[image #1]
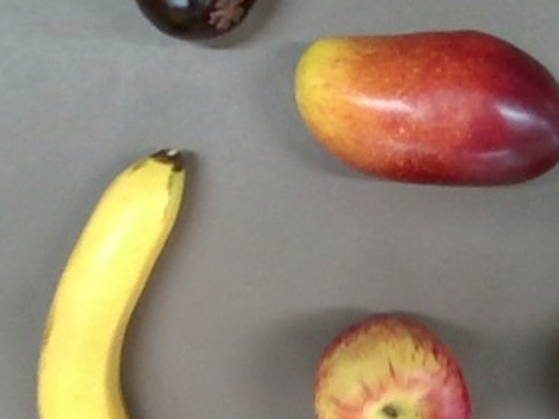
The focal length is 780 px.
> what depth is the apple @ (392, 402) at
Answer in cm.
The camera sees the apple @ (392, 402) at a depth of 33.0 cm.
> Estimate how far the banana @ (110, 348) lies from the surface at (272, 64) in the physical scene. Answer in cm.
The distance separating the surface at (272, 64) and the banana @ (110, 348) is roughly 15.6 cm.
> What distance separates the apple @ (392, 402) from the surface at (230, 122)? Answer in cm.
The apple @ (392, 402) and the surface at (230, 122) are 15.5 cm apart.
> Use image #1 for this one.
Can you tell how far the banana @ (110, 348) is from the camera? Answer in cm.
The banana @ (110, 348) sits 36.8 cm from the camera.
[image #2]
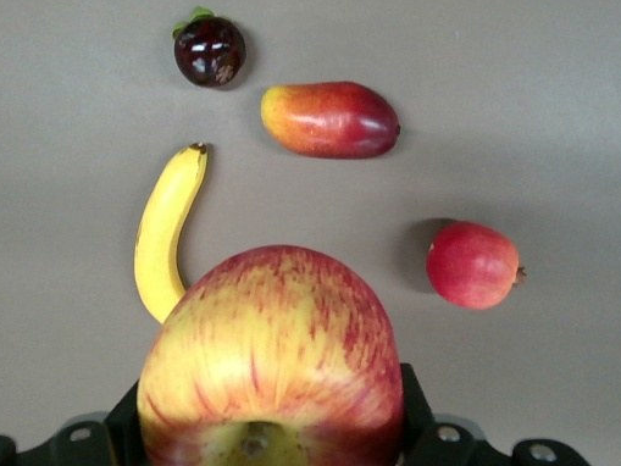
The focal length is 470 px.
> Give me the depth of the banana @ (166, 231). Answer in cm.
The banana @ (166, 231) sits 43.8 cm from the camera.
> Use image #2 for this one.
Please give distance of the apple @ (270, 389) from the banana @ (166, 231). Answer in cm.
The 3D distance between the apple @ (270, 389) and the banana @ (166, 231) comes to 35.6 cm.
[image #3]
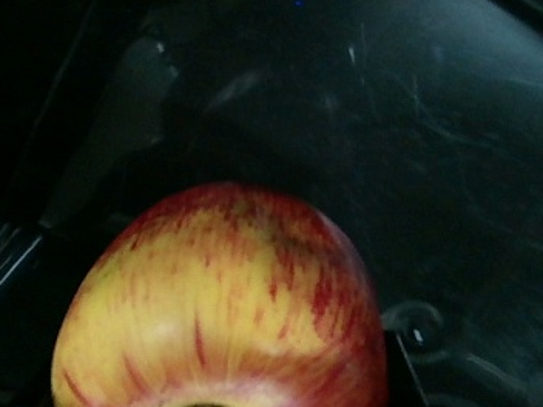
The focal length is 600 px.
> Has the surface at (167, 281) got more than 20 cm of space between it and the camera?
No.
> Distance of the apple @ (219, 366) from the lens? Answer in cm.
Seen from the camera, the apple @ (219, 366) lies at a depth of 10.9 cm.
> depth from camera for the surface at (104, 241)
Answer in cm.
Relative to the camera, the surface at (104, 241) sits at a depth of 20.8 cm.
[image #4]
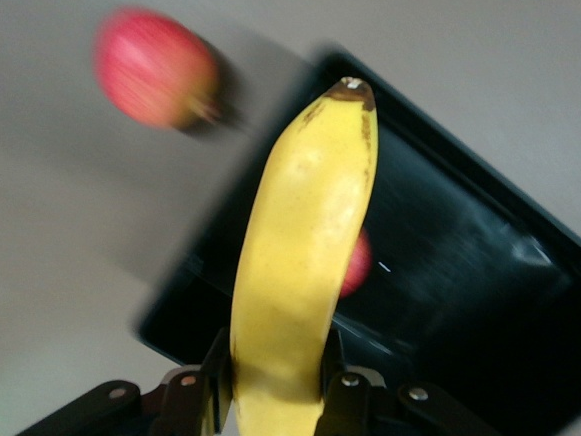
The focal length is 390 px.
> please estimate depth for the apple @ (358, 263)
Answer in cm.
Looking through the camera, the apple @ (358, 263) is about 28.9 cm away.
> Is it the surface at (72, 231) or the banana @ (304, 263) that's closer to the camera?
Between the banana @ (304, 263) and the surface at (72, 231), the nearer to the camera turns out to be the banana @ (304, 263).
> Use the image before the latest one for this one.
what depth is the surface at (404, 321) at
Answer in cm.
Seen from the camera, the surface at (404, 321) lies at a depth of 21.4 cm.
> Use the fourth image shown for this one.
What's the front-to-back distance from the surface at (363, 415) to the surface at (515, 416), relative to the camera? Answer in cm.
The surface at (515, 416) is more remote from the camera than the surface at (363, 415) by 24.2 cm.
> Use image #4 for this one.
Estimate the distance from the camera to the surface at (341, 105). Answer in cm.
The surface at (341, 105) appears at a camera distance of 11.2 cm.
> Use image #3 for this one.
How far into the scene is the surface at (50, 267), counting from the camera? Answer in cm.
Relative to the camera, the surface at (50, 267) sits at a depth of 21.5 cm.
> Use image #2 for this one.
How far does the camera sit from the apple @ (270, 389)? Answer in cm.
The apple @ (270, 389) lies at roughly 10.6 cm from the camera.
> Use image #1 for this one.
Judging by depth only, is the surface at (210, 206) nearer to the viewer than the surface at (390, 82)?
No.
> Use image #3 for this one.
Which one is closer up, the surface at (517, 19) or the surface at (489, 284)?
Comparing the surface at (517, 19) and the surface at (489, 284), the smaller distance from the camera belongs to the surface at (517, 19).
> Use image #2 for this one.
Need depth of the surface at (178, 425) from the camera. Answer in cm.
The surface at (178, 425) is at a depth of 11.1 cm.
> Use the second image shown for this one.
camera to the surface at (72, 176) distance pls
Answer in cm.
The estimated depth of the surface at (72, 176) from the camera is 46.5 cm.
